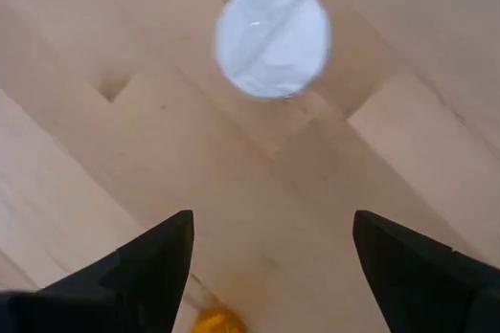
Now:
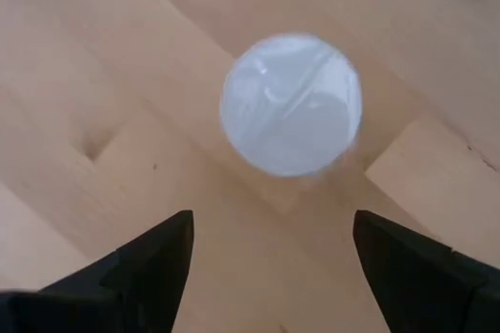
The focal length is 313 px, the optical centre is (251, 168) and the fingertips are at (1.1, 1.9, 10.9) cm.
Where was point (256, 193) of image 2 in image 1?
[249, 136]
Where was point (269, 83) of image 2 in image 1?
[252, 20]
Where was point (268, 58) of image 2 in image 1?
[250, 1]
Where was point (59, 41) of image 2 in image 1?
out of view
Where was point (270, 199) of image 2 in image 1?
[261, 142]
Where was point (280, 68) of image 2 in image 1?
[259, 7]
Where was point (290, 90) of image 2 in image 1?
[269, 25]
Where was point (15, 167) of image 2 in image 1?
[46, 107]
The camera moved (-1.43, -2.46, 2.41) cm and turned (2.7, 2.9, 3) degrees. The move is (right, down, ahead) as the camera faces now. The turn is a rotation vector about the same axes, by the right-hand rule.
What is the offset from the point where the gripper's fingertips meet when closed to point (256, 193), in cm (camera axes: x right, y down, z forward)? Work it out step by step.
Match in image 1: (249, 136)
Lens distortion: small
Corrected for the turn = (249, 136) rotated by (-2.7, -2.9, -3) degrees = (232, 151)
Parallax in y = 151 - 193 = -42 px
Pixels from centre = 151 - 168 = -17 px
Depth = (focal length × move down - pixels from centre × move ahead) / parallax = (313 × (-2.46) - (-17) × 2.41) / (-42) = (-769.98 - (-40.97)) / (-42) = -729.01 / (-42) = 17.4 cm
Right of the camera = (x - centre x) × depth / focal length = (256 - 251) × 17.4 / 313 = 0.3 cm
Down from the camera = (y - centre y) × depth / focal length = (193 - 168) × 17.4 / 313 = 1.4 cm
From the fingertips = (right, down, depth) - fingertips = (0.3, 1.4, 17.4) - (1.1, 1.9, 10.9) = (-0.8, -0.5, 6.5) cm
Between the fingers? no
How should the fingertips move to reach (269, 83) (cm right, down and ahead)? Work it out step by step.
Match in image 1: (252, 20)
Lens distortion: small
Corrected for the turn = (252, 20) rotated by (-2.7, -2.9, -3) degrees = (229, 38)
Parallax in y = 38 - 83 = -45 px
Pixels from centre = 38 - 168 = -130 px
Depth = (focal length × move down - pixels from centre × move ahead) / parallax = (313 × (-2.46) - (-130) × 2.41) / (-45) = (-769.98 - (-313.3)) / (-45) = -456.68 / (-45) = 10.1 cm
Right of the camera = (x - centre x) × depth / focal length = (269 - 251) × 10.1 / 313 = 0.6 cm
Down from the camera = (y - centre y) × depth / focal length = (83 - 168) × 10.1 / 313 = -2.7 cm
From the fingertips = (right, down, depth) - fingertips = (0.6, -2.7, 10.1) - (1.1, 1.9, 10.9) = (-0.5, -4.6, -0.8) cm
Between the fingers? no
